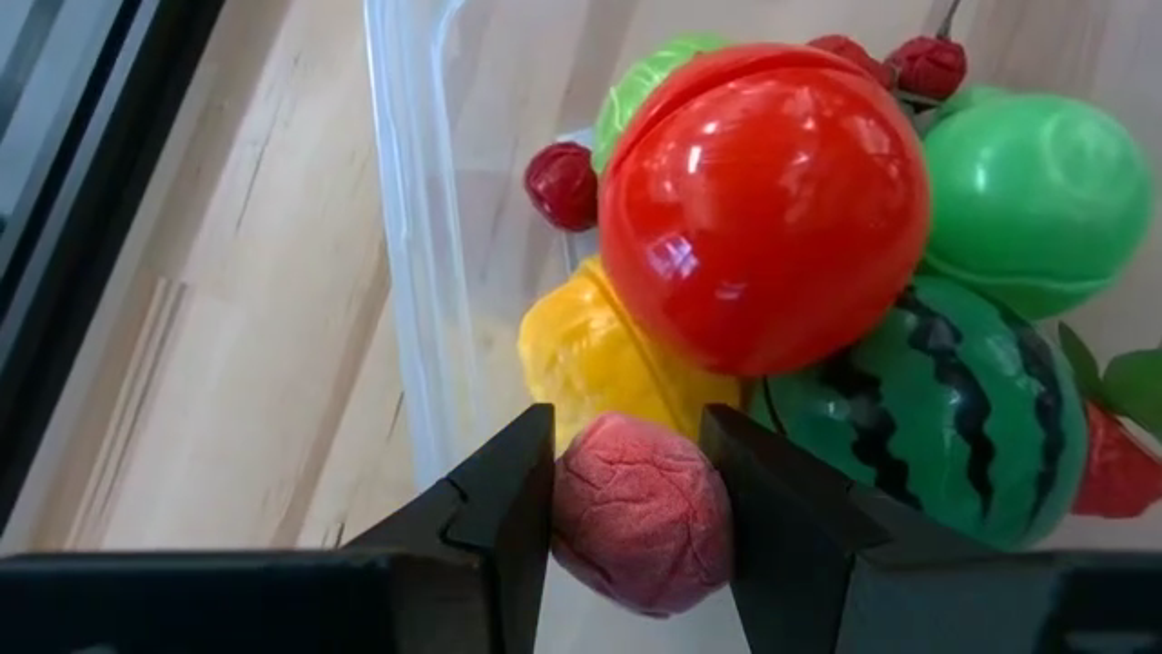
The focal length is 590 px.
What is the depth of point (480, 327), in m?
0.174
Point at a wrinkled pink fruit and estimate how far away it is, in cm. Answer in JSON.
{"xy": [640, 518], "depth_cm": 8.6}
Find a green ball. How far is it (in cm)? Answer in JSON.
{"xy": [1035, 202], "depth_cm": 11.4}
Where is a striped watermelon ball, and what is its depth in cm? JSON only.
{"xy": [926, 409], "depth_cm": 10.3}
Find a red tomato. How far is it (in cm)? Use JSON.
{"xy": [763, 202], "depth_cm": 8.8}
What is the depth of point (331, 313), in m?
0.180
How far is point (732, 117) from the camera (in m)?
0.089
